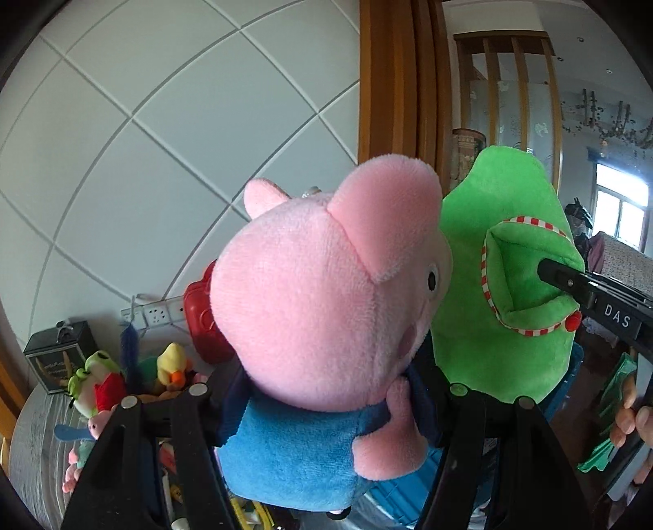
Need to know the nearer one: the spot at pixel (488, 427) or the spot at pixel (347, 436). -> spot at pixel (488, 427)
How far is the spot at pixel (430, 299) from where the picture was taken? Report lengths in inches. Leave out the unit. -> 3.4
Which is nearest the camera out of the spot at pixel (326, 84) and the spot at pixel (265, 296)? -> spot at pixel (265, 296)
